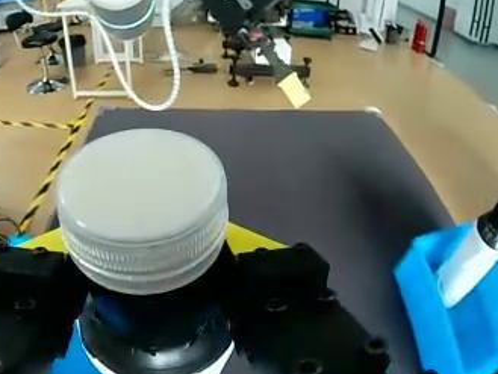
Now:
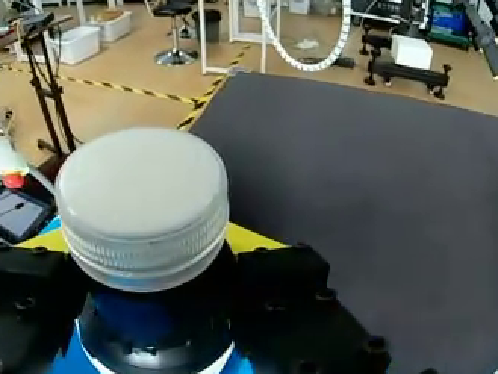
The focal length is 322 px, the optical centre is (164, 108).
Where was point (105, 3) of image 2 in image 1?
out of view
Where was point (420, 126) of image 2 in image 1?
[253, 133]
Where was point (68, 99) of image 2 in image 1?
out of view
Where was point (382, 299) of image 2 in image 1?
hidden
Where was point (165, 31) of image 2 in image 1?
[34, 60]
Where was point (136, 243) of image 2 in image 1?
moved
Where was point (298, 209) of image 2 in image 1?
hidden
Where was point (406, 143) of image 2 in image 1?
[240, 148]
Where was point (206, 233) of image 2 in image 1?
on the gripper
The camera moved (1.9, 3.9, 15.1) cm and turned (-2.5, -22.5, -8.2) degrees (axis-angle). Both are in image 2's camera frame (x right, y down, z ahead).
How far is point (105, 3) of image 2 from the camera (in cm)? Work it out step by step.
In image 1: out of view, so can't triangulate
Depth by eye: about 453.5 cm
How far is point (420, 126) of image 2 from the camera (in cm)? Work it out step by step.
In image 1: (253, 133)
Lens distortion: too large to triangulate
Depth by eye: about 36.8 cm
